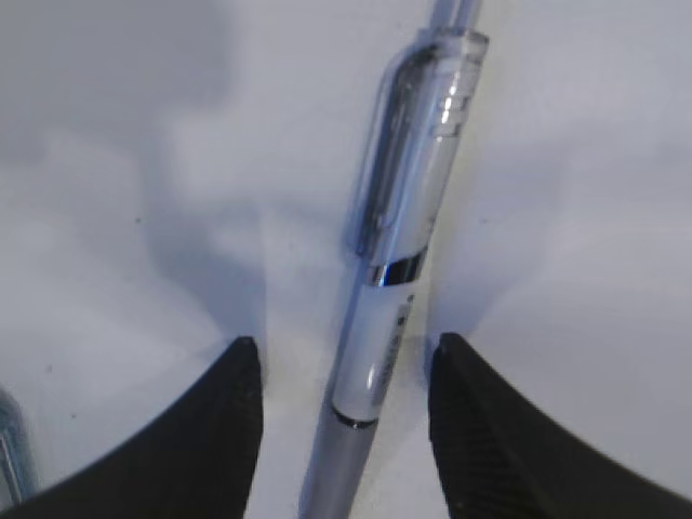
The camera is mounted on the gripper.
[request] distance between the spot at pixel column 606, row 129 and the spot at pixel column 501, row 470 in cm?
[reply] 7.3 cm
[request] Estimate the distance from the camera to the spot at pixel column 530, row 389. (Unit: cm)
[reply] 12.7 cm
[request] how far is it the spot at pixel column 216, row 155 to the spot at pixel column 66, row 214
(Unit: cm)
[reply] 3.6 cm
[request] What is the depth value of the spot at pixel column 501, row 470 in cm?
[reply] 7.3 cm
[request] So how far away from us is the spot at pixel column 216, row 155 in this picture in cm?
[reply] 11.2 cm
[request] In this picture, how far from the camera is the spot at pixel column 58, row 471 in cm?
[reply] 13.3 cm
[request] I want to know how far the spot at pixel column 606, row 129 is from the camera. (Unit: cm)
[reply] 11.0 cm
